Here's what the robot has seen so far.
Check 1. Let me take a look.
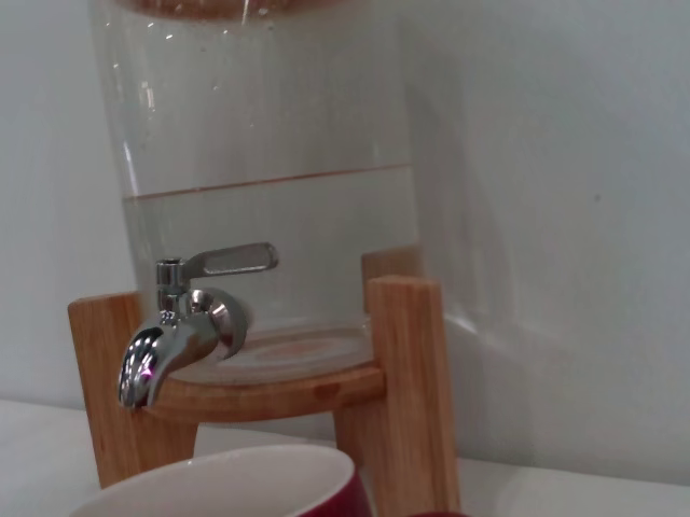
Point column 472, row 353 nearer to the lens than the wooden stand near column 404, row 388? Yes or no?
No.
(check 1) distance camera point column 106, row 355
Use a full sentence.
Relative to the camera, point column 106, row 355 sits at a depth of 0.330 m.
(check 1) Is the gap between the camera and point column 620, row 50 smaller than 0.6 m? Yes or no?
Yes.
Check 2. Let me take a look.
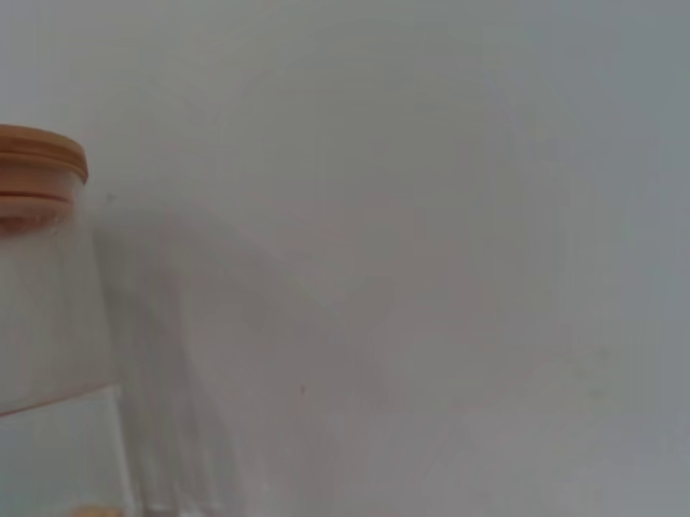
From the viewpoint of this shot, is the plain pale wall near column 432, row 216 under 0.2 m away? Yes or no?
No.
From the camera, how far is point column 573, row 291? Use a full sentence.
Relative to the camera, point column 573, row 291 sits at a depth of 0.368 m.
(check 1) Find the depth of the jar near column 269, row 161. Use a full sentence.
Measured from the camera, the jar near column 269, row 161 is 0.281 m away.
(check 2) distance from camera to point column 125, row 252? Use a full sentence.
As far as I can tell, point column 125, row 252 is 0.433 m from the camera.
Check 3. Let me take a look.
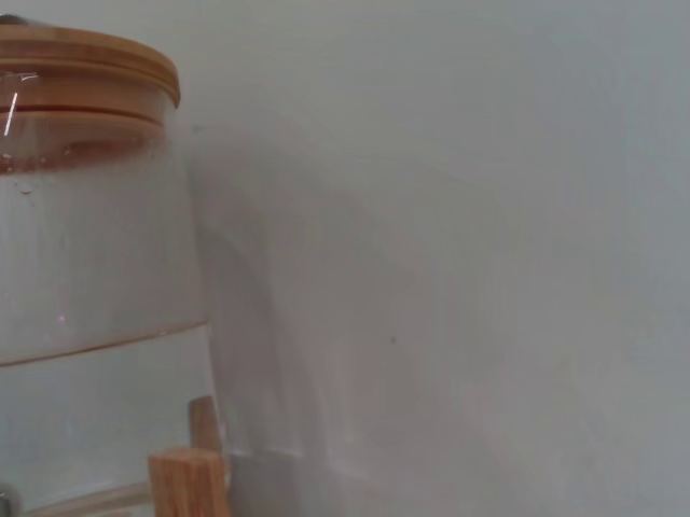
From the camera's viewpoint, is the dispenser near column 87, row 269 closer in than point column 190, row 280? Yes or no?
Yes.
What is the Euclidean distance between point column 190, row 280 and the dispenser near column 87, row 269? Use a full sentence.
The dispenser near column 87, row 269 lies at a distance from point column 190, row 280 of about 0.054 m.
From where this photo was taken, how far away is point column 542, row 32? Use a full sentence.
The estimated depth of point column 542, row 32 from the camera is 0.344 m.
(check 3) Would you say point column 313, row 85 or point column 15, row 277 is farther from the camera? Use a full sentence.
Of the pair point column 313, row 85 and point column 15, row 277, the one farther out is point column 313, row 85.
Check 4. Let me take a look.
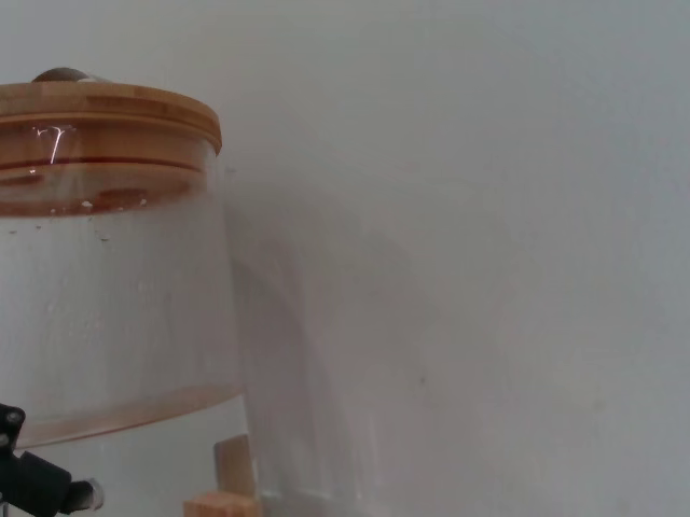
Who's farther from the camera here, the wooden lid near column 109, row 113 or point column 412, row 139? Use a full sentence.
Of the wooden lid near column 109, row 113 and point column 412, row 139, the one farther from the camera is point column 412, row 139.
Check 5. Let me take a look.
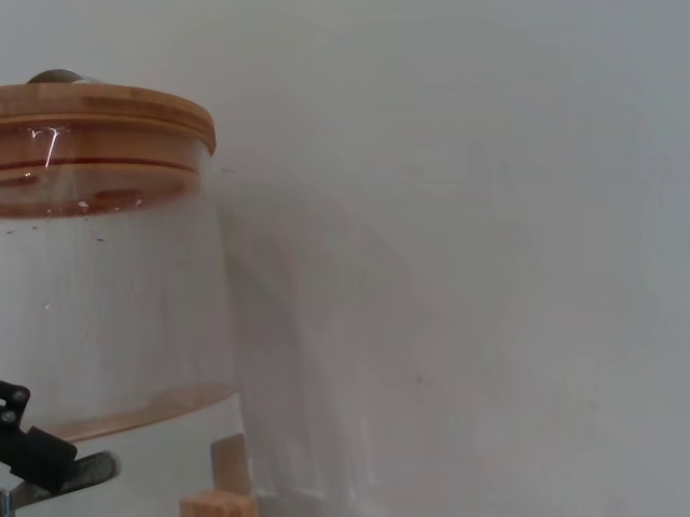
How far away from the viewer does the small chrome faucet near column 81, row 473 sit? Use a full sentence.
Looking through the camera, the small chrome faucet near column 81, row 473 is about 0.275 m away.
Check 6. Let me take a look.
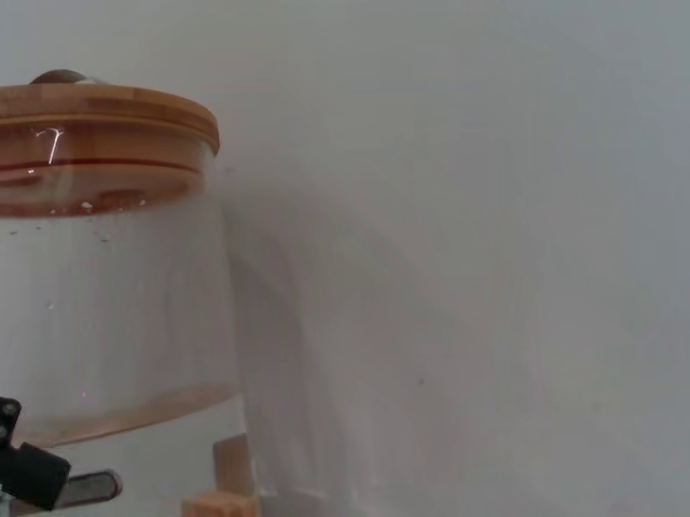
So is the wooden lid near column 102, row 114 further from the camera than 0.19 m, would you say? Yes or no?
Yes.
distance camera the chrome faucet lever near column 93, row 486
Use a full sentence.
Measured from the camera, the chrome faucet lever near column 93, row 486 is 0.274 m away.
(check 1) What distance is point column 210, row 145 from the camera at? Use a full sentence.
The estimated depth of point column 210, row 145 from the camera is 0.280 m.
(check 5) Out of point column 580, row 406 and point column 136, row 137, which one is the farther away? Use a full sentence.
Of point column 580, row 406 and point column 136, row 137, the more remote from the camera is point column 580, row 406.
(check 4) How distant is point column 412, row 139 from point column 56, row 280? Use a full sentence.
From point column 56, row 280 to point column 412, row 139 it is 0.205 m.
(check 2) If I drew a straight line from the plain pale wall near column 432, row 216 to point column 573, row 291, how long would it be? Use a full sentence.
Going straight from the plain pale wall near column 432, row 216 to point column 573, row 291 covers 0.090 m.
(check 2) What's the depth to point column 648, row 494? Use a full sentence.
Relative to the camera, point column 648, row 494 sits at a depth of 0.360 m.
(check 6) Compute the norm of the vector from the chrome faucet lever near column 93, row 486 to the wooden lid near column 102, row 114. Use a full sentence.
The chrome faucet lever near column 93, row 486 and the wooden lid near column 102, row 114 sit about 0.155 m from each other.
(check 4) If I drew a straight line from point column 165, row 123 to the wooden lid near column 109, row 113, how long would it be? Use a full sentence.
Going straight from point column 165, row 123 to the wooden lid near column 109, row 113 covers 0.025 m.
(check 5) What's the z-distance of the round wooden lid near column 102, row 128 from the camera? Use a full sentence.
The z-distance from the camera to the round wooden lid near column 102, row 128 is 0.275 m.
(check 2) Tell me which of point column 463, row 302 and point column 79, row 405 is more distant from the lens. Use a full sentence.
As for point column 463, row 302 and point column 79, row 405, the farther away is point column 463, row 302.
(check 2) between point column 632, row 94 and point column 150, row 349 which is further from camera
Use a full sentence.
Between point column 632, row 94 and point column 150, row 349, the more distant from the lens is point column 150, row 349.
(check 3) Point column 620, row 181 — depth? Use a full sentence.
From where the picture was taken, point column 620, row 181 is about 0.337 m away.
